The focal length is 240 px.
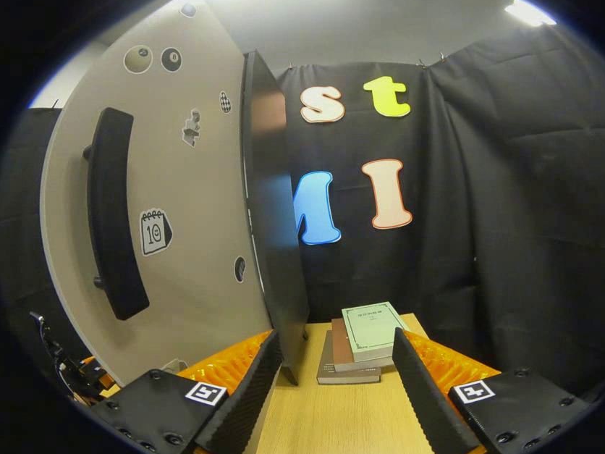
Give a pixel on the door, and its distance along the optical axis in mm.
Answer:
[161,211], 182 mm

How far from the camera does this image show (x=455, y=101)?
0.671 meters

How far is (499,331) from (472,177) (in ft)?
2.182

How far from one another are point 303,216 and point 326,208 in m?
0.088

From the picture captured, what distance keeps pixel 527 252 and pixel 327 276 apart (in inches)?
28.74

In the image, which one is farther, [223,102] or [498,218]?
[498,218]

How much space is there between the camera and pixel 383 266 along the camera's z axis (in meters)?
0.828

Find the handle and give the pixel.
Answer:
[113,211]

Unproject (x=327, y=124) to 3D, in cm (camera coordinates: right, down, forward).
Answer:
(8.7, -46.9, 84.3)

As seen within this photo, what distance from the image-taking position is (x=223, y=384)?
0.080 meters

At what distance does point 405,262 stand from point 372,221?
227 millimetres

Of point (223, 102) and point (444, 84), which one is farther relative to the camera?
point (444, 84)

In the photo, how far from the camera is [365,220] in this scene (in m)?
0.831

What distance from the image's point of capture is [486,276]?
2.031 ft

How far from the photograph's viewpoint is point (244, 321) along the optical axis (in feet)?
1.066

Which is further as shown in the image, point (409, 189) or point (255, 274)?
point (409, 189)

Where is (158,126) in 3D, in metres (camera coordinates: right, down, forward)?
(-0.139, -0.107, 0.167)

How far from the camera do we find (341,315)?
0.841 meters

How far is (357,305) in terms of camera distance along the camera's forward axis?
2.755ft
